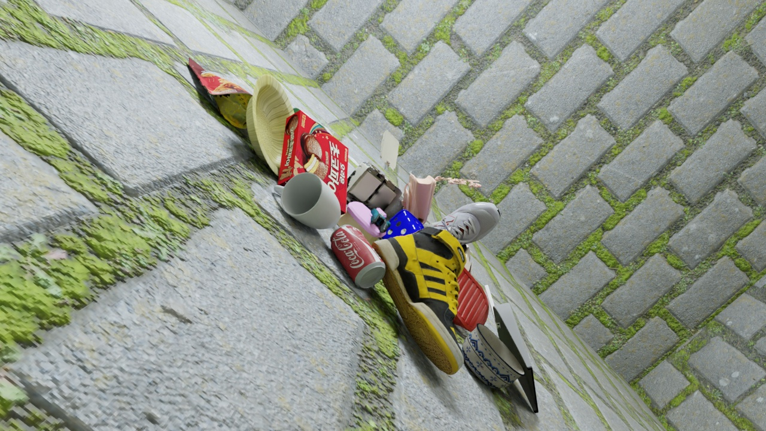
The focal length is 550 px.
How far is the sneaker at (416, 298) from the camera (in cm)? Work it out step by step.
Opposite edges: (411, 233), (454, 373)
Physical size across the view ≈ 22.2 cm
Size in the image = √((454 - 411)² + (373 - 233)²) = 146 px
Distance from the camera = focal length · physical size / size in the image = 550 · 22.2 / 146 = 83.6 cm
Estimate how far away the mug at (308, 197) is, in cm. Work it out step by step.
Opposite edges: (279, 203), (340, 203)
Physical size across the view ≈ 9.5 cm
Size in the image = 340 - 279 = 61 px
Distance from the camera = focal length · physical size / size in the image = 550 · 9.5 / 61 = 85.7 cm
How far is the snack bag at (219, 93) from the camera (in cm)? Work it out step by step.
Opposite edges: (189, 58), (245, 128)
Physical size across the view ≈ 17.3 cm
Size in the image = √((245 - 189)² + (128 - 58)²) = 90 px
Distance from the camera = focal length · physical size / size in the image = 550 · 17.3 / 90 = 105.7 cm
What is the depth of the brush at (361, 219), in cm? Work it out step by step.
Opposite edges: (345, 212), (384, 234)
Physical size across the view ≈ 9.0 cm
Size in the image = √((384 - 345)² + (234 - 212)²) = 45 px
Distance from the camera = focal length · physical size / size in the image = 550 · 9.0 / 45 = 110.0 cm
